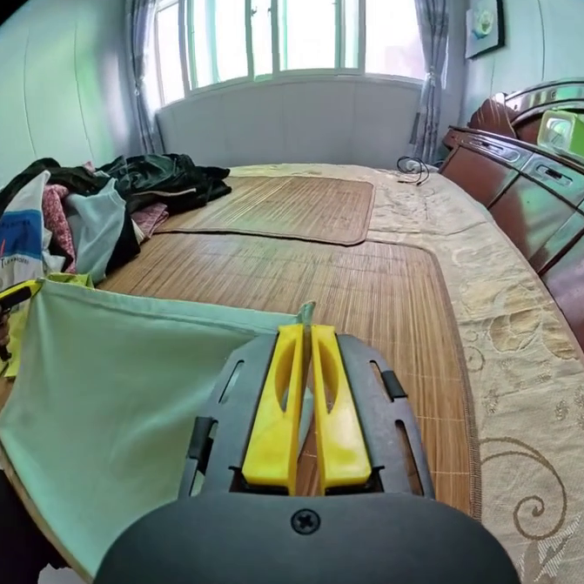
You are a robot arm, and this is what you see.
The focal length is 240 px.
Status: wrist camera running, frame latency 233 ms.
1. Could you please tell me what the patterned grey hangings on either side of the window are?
They are curtains.
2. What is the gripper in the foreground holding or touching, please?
A pale green cloth
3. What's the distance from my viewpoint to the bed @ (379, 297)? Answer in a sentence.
The range from the camera to the bed @ (379, 297) is 18.1 inches.
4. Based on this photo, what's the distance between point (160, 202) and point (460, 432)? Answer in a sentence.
The 3D distance between point (160, 202) and point (460, 432) comes to 43.9 inches.
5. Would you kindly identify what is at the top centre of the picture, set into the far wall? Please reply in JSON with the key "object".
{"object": "window"}
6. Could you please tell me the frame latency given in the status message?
The frame latency is 233 ms.
